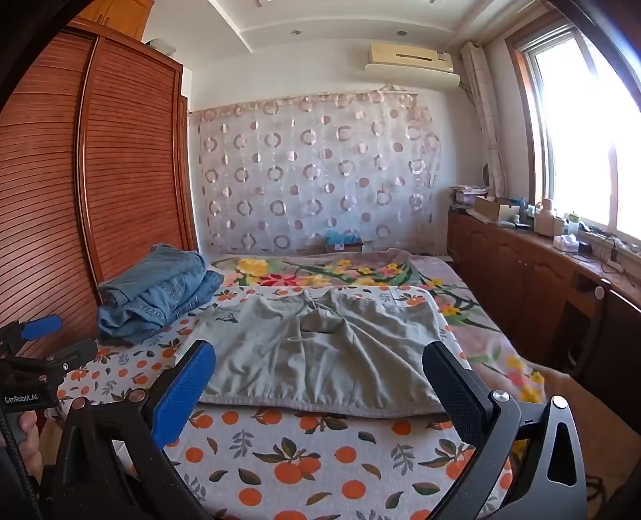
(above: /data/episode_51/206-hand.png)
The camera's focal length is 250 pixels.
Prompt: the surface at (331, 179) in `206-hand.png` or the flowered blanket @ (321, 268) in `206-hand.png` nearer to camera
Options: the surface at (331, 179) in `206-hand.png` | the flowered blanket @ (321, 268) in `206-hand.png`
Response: the flowered blanket @ (321, 268) in `206-hand.png`

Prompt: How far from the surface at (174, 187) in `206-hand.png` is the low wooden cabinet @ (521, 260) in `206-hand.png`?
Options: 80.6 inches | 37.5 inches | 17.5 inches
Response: 80.6 inches

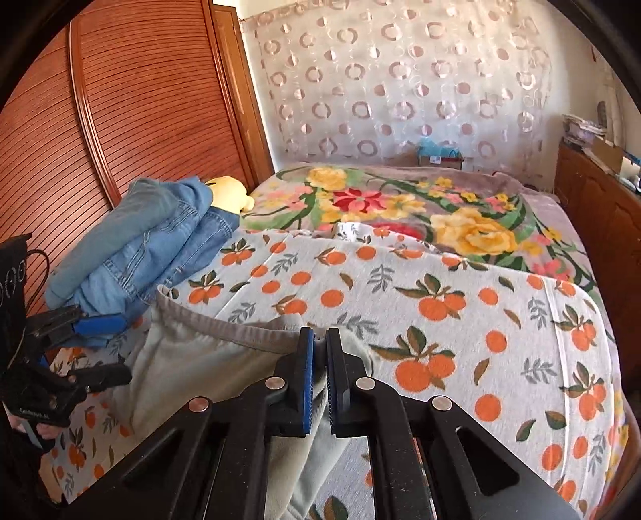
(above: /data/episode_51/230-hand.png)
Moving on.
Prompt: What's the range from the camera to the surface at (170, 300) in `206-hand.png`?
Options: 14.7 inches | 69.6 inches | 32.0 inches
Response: 14.7 inches

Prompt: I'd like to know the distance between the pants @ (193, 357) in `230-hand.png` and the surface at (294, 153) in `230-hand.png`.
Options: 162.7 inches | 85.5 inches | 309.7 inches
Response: 85.5 inches

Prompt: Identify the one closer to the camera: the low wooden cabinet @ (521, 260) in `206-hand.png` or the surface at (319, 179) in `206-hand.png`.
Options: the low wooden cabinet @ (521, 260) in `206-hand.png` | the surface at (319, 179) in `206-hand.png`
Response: the low wooden cabinet @ (521, 260) in `206-hand.png`

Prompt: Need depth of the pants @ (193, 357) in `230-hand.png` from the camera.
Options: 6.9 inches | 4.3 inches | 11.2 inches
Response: 6.9 inches

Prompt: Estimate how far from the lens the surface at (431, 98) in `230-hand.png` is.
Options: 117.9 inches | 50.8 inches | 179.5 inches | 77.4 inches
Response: 50.8 inches

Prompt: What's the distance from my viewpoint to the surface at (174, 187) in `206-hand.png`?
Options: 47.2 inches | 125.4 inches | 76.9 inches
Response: 47.2 inches

